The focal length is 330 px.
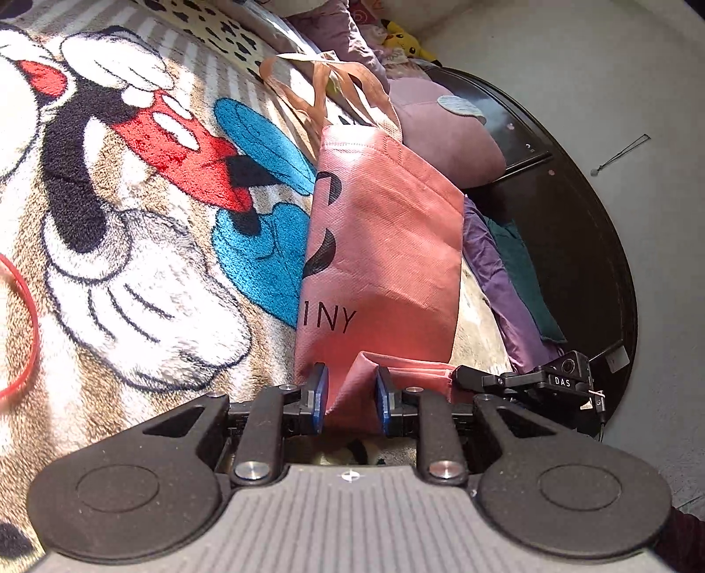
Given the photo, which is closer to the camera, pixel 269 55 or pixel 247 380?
pixel 247 380

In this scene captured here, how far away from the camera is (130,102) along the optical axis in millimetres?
117

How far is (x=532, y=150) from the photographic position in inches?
43.56

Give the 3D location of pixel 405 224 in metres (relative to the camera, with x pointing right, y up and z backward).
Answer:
(0.038, 0.046, -0.214)

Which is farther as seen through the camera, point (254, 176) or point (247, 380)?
point (254, 176)

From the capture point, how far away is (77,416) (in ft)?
0.197

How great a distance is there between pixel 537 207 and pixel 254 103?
1.137 meters

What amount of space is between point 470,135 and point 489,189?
252mm

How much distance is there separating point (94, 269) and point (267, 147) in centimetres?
17.1

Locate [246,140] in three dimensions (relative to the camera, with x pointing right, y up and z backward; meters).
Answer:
(-0.070, 0.103, -0.198)

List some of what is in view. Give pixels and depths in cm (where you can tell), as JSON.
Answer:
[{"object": "cartoon blanket", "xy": [146, 247], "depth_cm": 10.4}, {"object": "pink shopping bag", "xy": [388, 238]}, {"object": "pillows", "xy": [445, 128], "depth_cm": 95.2}]

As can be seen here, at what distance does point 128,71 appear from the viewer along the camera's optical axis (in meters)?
0.122

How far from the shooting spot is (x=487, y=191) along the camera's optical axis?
1126 mm

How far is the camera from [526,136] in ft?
3.710

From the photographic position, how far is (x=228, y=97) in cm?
20.4

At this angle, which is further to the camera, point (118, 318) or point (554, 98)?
point (554, 98)

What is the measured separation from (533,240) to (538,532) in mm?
1198

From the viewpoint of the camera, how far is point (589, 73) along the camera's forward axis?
100.5 cm
